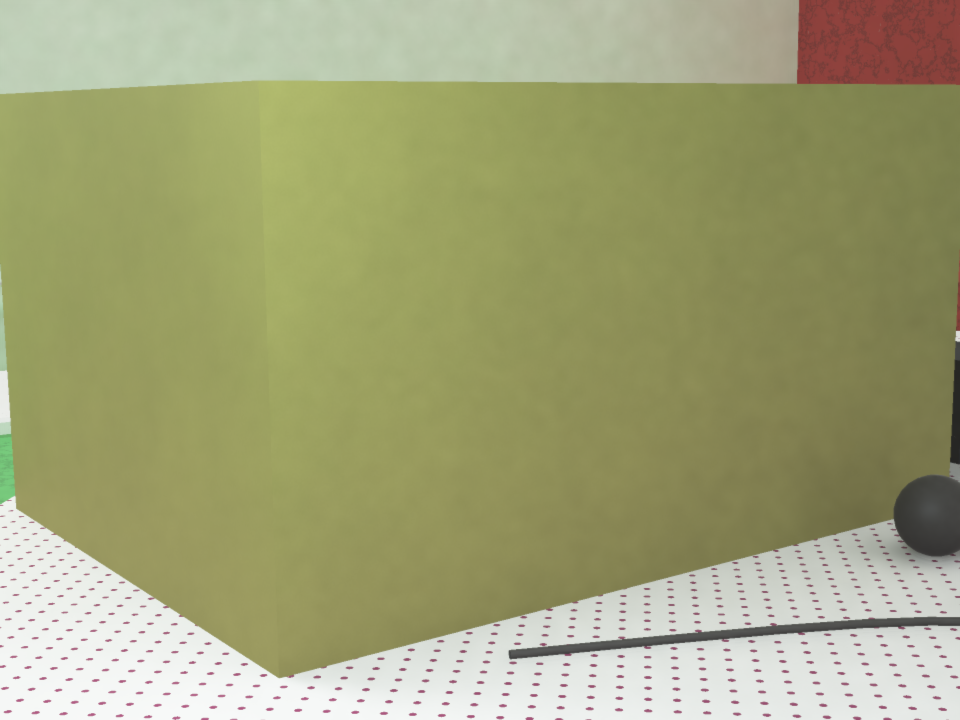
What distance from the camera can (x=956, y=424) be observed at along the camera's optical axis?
2.820 feet

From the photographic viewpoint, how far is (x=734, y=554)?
681 millimetres

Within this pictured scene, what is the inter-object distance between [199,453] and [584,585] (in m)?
0.17

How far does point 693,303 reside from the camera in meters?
0.64

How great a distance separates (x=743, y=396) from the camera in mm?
670

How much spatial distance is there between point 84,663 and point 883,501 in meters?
0.40

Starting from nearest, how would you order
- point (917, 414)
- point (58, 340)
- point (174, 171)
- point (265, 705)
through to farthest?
point (265, 705)
point (174, 171)
point (58, 340)
point (917, 414)

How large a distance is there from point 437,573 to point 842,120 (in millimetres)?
293

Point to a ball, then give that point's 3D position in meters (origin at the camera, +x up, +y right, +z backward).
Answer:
[929, 515], at (-0.071, 0.206, -0.666)

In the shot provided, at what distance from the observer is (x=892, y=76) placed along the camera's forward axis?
16.991 feet

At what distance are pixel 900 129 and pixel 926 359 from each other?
12.0 centimetres

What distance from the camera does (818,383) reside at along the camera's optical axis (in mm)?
700

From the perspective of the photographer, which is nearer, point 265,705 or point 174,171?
point 265,705

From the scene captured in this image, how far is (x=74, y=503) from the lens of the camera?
0.71 m

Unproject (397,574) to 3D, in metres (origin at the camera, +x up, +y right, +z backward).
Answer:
(-0.084, -0.032, -0.569)

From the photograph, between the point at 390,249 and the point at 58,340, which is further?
the point at 58,340

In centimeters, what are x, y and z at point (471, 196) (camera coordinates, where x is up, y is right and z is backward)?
(6.4, -0.3, -56.6)

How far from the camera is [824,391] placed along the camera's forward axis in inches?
27.68
